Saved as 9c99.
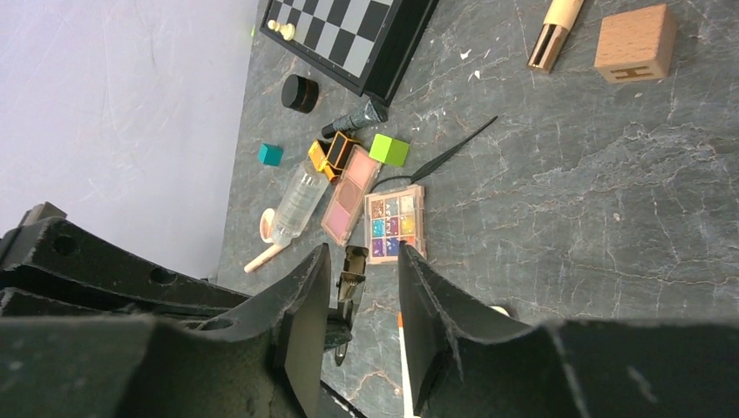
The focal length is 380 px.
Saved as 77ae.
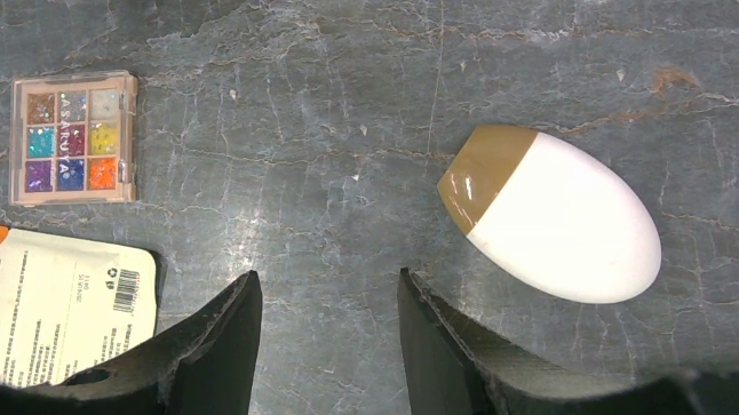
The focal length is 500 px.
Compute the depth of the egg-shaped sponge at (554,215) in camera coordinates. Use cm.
approximately 21.0 centimeters
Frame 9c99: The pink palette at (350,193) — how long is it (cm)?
approximately 10.3 centimeters
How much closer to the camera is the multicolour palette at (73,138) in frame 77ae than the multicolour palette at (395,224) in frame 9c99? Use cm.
8.8 centimeters
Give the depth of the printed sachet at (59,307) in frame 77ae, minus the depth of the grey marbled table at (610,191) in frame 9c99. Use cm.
3.7 centimeters
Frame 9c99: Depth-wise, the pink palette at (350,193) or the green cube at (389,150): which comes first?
the green cube
